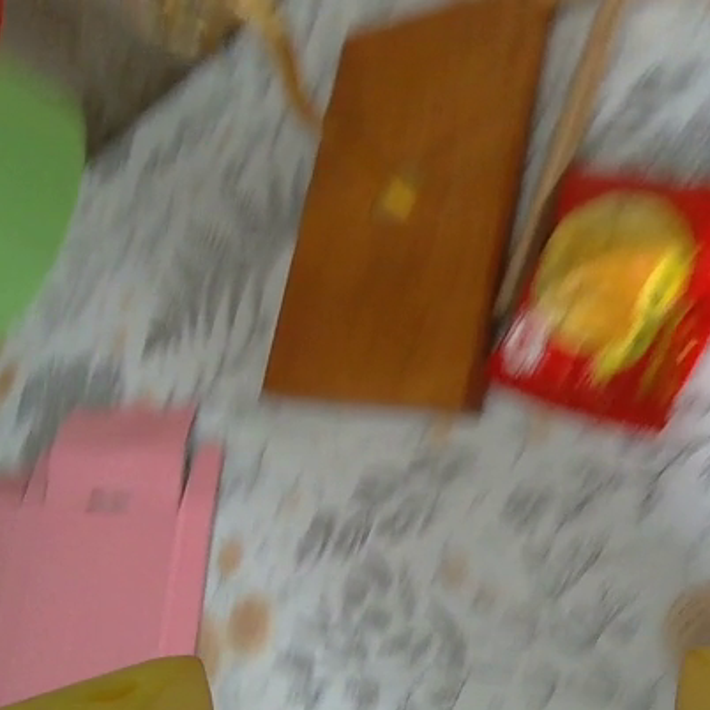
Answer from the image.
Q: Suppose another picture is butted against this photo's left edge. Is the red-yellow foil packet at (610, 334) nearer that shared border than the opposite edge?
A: no
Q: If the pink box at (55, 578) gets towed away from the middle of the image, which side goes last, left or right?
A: right
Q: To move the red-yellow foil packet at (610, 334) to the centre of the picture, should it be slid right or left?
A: left
